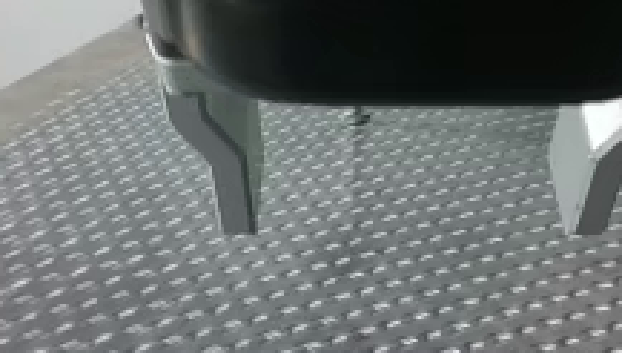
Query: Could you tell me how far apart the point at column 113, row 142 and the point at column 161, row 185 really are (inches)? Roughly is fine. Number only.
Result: 3
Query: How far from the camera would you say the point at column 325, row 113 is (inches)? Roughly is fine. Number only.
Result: 24
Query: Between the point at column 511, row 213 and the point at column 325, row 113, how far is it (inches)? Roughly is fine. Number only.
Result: 7
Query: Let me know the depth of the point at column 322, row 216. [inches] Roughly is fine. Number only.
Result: 20
